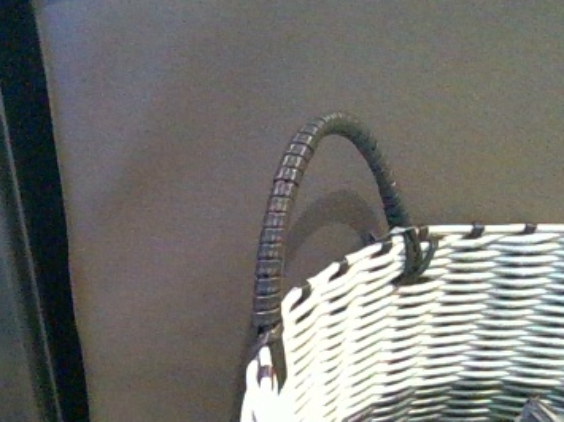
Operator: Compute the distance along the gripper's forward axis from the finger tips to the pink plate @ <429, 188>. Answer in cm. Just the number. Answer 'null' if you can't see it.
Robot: null
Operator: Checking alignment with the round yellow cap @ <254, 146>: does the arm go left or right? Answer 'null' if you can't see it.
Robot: null
